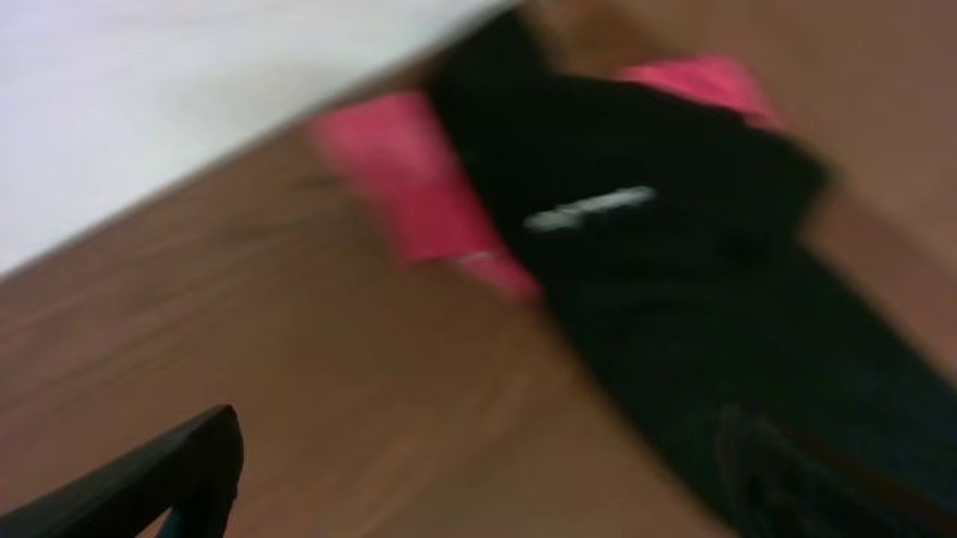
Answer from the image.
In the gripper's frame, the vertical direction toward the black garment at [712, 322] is down.
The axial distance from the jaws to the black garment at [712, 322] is 25.2 cm.
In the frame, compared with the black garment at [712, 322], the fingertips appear lower.
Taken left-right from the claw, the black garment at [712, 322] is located 18.3 cm to the right.
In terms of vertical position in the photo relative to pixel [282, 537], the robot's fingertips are further up.
